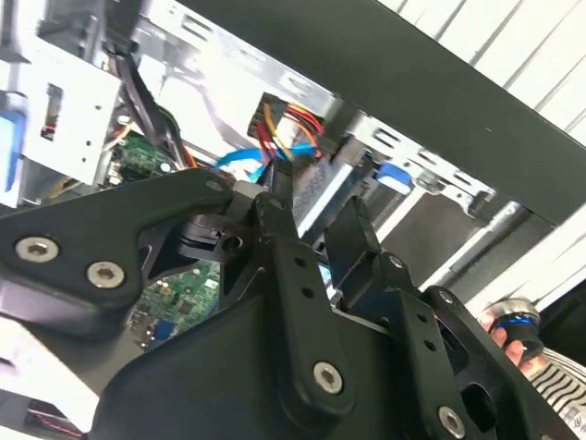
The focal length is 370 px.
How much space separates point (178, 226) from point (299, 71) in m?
0.084

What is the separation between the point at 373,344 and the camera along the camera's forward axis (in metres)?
0.090

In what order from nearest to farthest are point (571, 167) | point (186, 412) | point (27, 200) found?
point (186, 412), point (571, 167), point (27, 200)

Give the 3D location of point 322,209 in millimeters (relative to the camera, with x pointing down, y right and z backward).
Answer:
(-6, 17, -215)

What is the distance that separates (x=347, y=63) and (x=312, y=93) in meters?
0.019

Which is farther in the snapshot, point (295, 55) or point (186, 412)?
point (295, 55)

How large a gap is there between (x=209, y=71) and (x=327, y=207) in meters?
0.179

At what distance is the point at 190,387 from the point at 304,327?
2.4 centimetres

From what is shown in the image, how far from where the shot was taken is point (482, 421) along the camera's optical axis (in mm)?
92

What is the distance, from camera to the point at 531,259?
0.425 m

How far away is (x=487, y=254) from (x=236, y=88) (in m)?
0.239

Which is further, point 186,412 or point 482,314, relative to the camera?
point 482,314

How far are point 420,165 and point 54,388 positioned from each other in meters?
0.170

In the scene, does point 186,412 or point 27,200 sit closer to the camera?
point 186,412

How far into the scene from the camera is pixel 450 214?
25.3 cm

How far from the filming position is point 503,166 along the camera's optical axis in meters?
0.168

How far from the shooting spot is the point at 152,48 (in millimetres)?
247

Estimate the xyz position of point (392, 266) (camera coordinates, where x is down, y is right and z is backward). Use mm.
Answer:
(16, 33, -123)

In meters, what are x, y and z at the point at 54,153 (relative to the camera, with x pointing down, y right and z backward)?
(-0.033, -0.118, -0.179)

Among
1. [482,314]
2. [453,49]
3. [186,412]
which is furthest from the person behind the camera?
[482,314]

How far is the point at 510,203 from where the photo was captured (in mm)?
186

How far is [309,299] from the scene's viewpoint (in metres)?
0.081

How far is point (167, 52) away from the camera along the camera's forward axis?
9.81 inches
